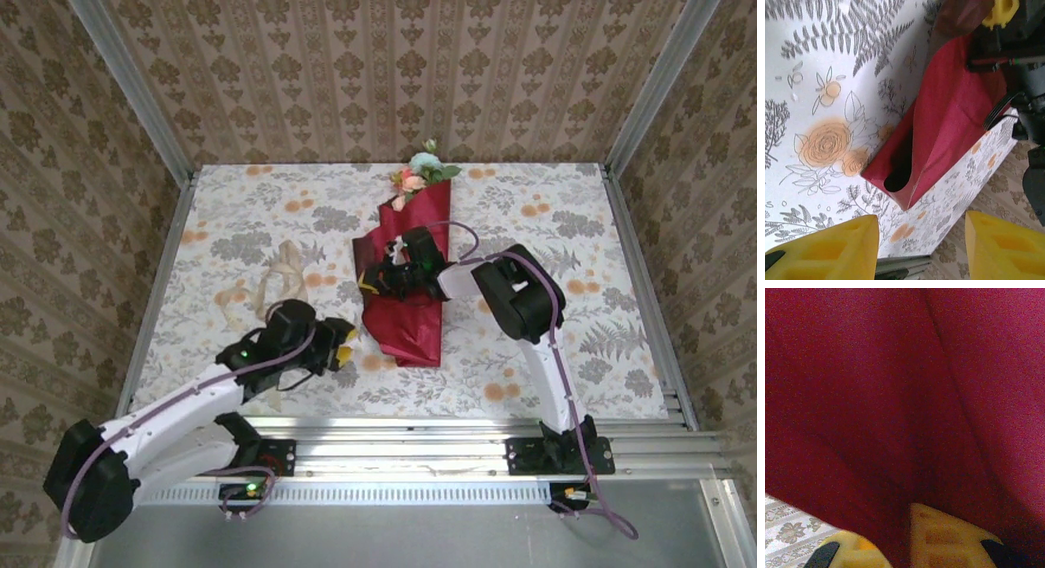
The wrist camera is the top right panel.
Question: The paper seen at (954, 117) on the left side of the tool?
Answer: Nope.

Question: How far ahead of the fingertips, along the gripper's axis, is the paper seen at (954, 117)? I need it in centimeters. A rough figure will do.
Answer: Approximately 16 cm.

